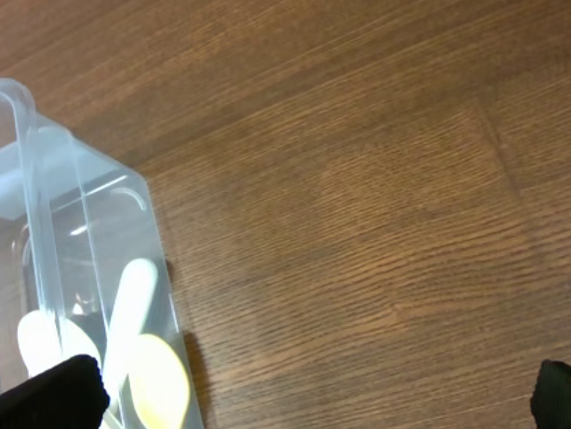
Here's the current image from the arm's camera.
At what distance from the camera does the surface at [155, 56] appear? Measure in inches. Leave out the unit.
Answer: 12
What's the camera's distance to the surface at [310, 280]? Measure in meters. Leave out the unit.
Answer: 0.24
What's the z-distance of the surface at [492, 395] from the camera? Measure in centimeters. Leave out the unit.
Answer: 20
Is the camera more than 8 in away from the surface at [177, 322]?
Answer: Yes
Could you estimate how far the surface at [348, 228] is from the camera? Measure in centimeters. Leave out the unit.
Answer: 24
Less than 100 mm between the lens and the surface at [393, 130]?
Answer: No
